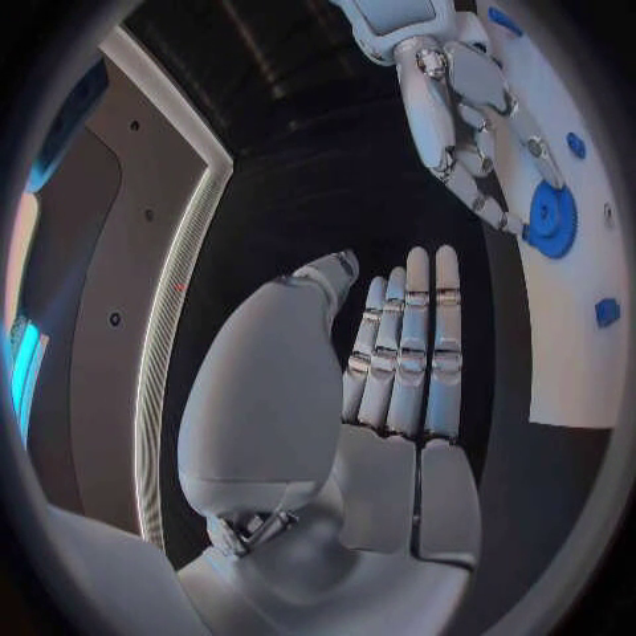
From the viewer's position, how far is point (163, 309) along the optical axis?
80.8cm

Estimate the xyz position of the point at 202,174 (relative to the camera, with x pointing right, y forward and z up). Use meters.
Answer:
(-0.828, 0.934, 0.807)

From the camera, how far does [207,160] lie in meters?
0.918

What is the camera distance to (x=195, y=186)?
0.915 meters

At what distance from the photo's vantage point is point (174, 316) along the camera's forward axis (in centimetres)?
85.6

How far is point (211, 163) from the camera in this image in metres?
0.948

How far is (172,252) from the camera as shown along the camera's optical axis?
0.840m

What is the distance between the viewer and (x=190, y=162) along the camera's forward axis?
84.6cm

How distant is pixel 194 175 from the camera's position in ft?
2.932

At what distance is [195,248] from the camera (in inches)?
37.32
